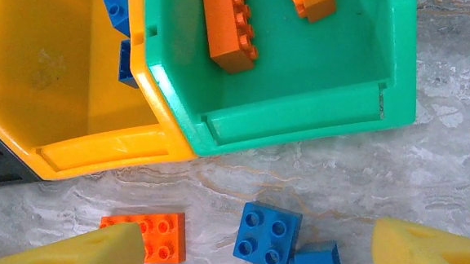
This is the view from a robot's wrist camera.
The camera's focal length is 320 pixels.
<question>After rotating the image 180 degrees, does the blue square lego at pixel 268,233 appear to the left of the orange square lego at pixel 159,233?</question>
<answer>Yes</answer>
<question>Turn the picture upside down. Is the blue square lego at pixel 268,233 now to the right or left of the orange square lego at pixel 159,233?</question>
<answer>Left</answer>
